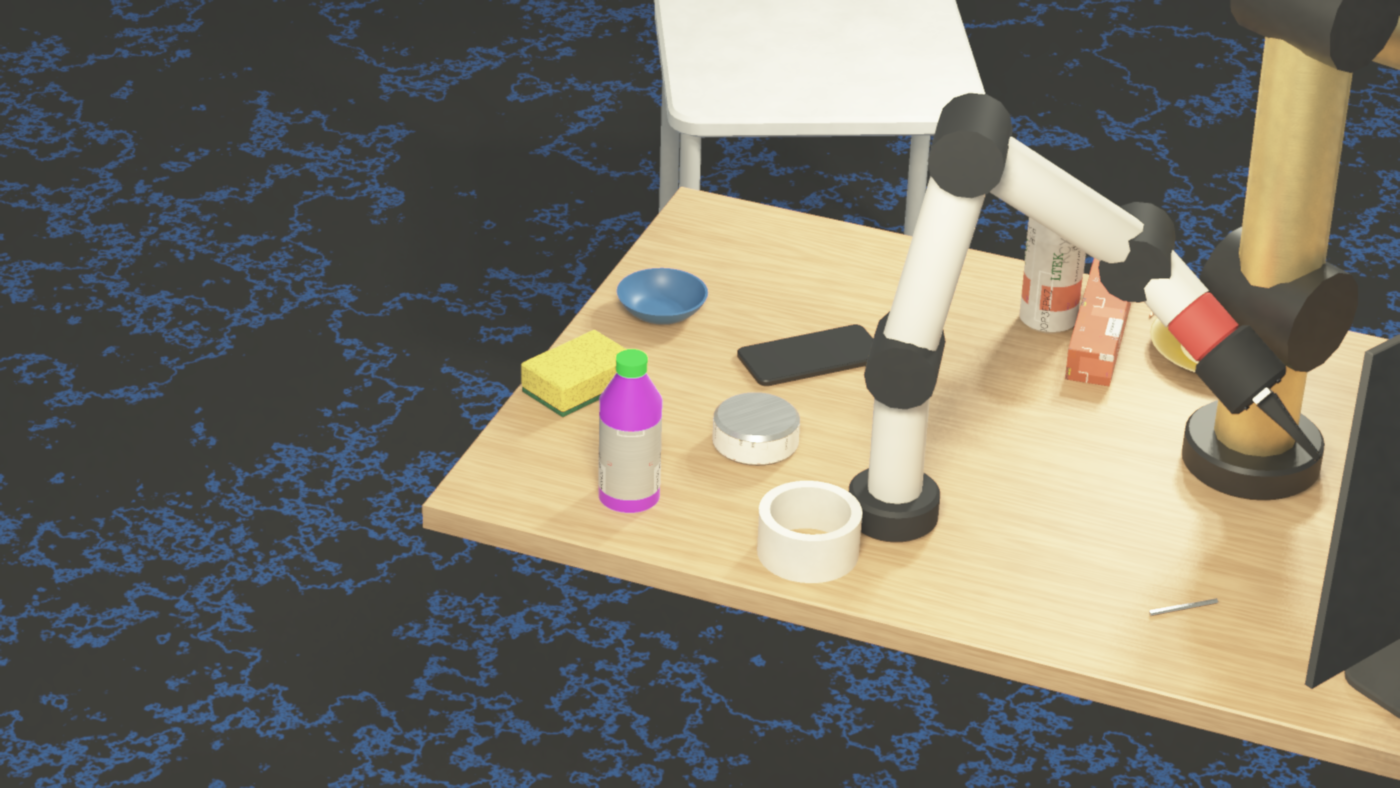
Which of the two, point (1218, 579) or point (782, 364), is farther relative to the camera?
point (782, 364)

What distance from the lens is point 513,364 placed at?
4.32 meters

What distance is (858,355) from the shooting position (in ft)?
9.99

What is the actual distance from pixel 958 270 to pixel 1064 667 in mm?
366

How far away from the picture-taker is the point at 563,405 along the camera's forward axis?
9.644 ft

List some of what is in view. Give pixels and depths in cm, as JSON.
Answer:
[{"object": "bowl", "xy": [662, 295], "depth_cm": 313.7}]

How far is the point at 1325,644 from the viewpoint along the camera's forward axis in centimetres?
241.5

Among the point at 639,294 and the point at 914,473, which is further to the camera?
the point at 639,294

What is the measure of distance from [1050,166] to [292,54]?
2716 mm

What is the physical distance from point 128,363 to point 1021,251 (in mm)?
1384

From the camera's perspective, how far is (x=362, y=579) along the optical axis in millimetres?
3880

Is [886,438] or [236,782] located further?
[236,782]

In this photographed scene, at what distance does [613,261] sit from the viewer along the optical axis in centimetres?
457.3

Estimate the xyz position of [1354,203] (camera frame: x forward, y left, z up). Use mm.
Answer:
(4791, -1057, 308)

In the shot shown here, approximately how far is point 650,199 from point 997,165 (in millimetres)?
2209

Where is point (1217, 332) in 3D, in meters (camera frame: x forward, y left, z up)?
(2.698, -0.471, 0.056)

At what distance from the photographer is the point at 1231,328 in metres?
2.70

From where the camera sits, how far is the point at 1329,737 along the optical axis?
2572 millimetres
